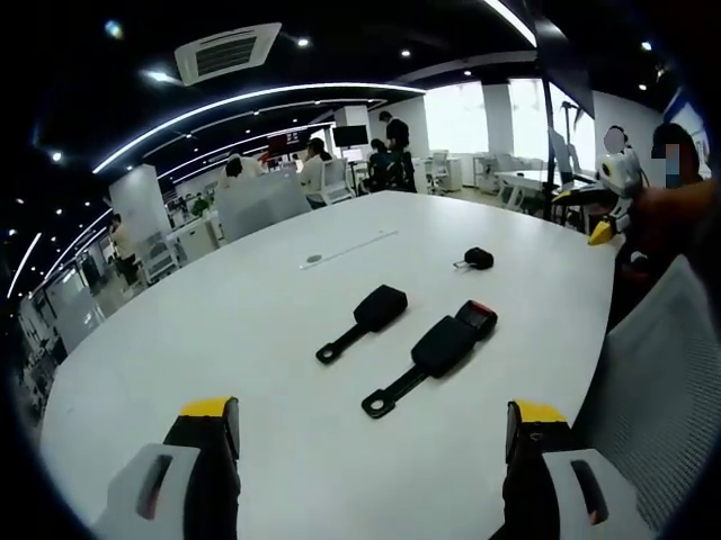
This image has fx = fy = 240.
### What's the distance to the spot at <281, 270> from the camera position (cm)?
57.5 centimetres.

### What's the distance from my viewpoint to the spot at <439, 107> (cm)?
407.9 centimetres.

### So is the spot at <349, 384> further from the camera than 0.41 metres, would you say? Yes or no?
No.

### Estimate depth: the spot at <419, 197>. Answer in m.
1.052 metres.

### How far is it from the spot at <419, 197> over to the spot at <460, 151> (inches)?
174.0 inches.

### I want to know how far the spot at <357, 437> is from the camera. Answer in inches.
8.3 inches.

